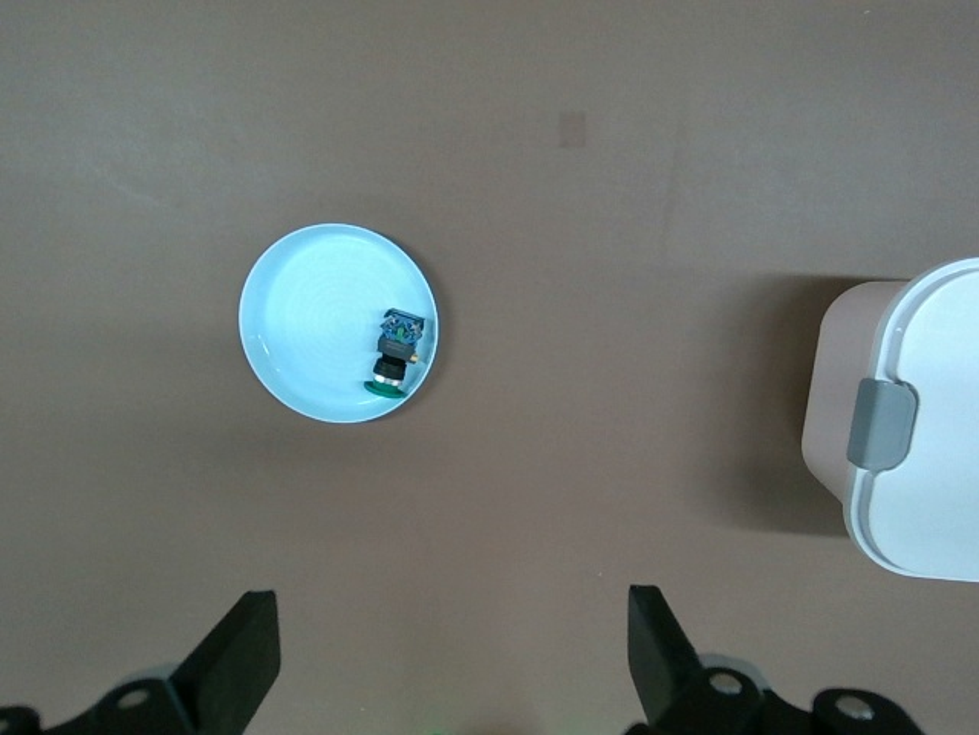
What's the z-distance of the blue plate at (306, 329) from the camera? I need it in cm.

55.9 centimetres.

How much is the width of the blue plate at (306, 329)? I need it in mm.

185 millimetres.

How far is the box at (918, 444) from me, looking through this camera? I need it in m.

0.408 metres.

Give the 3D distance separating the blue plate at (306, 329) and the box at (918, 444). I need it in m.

0.504 metres.

